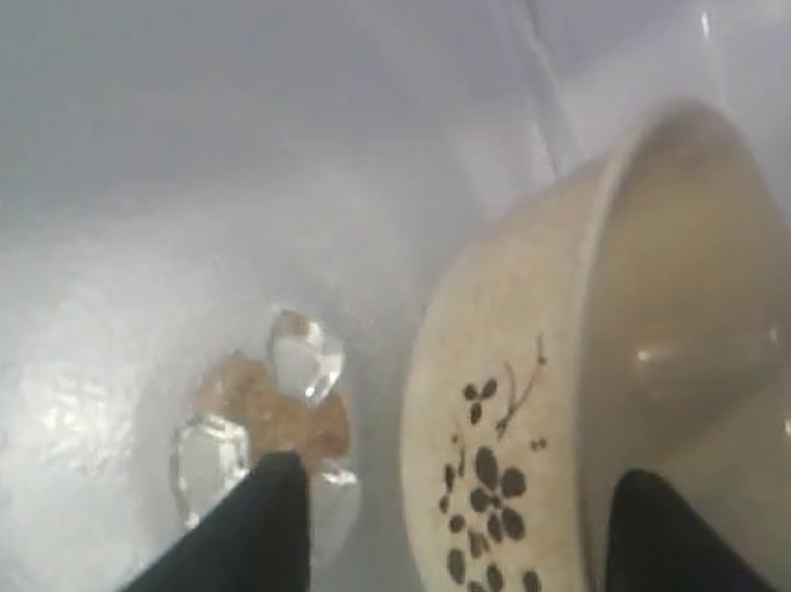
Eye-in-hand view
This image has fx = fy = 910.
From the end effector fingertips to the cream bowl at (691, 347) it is ten centimetres.
